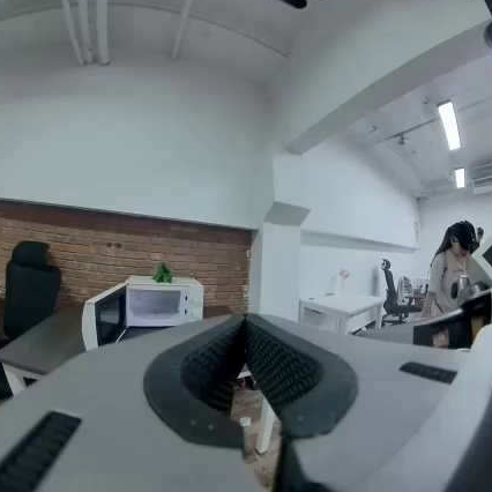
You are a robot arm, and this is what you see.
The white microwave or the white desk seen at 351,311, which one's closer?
the white microwave

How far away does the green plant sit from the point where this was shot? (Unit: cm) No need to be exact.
about 93 centimetres

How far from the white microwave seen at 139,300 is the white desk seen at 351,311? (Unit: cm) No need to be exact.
about 156 centimetres

